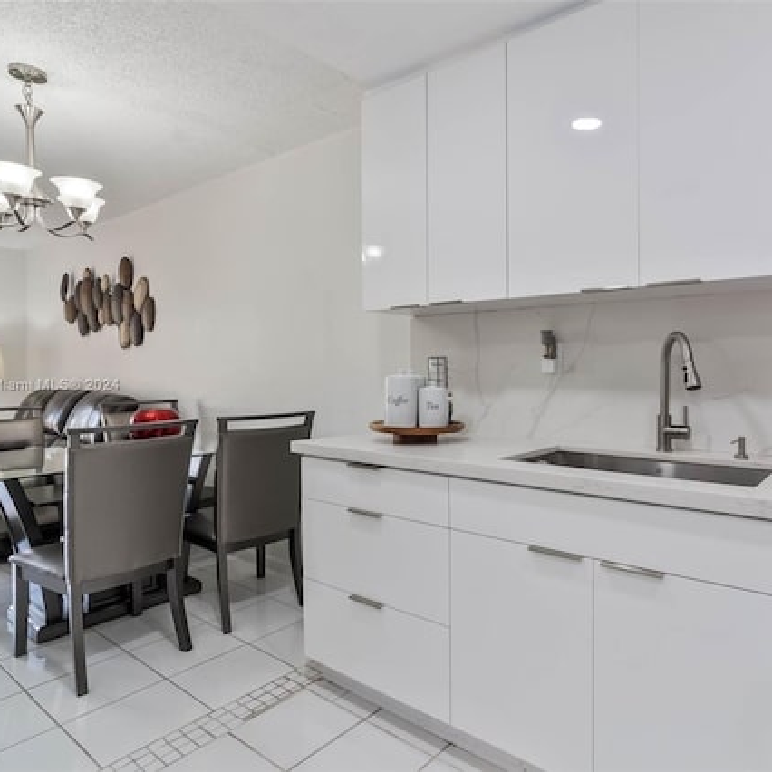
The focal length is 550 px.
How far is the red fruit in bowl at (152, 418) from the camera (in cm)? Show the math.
Opposite edges: (132, 422), (179, 418)
Real size ≈ 24.7 cm
Size in pixels = √((179 − 132)² + (422 − 418)²) = 47 px
Depth = focal length × real size / size in pixels = 550 × 24.7 / 47 = 289.0 cm
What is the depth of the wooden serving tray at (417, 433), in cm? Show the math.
Opposite edges: (369, 427), (463, 429)
Real size ≈ 33.9 cm
Size in pixels = √((463 − 369)² + (429 − 427)²) = 94 px
Depth = focal length × real size / size in pixels = 550 × 33.9 / 94 = 198.4 cm
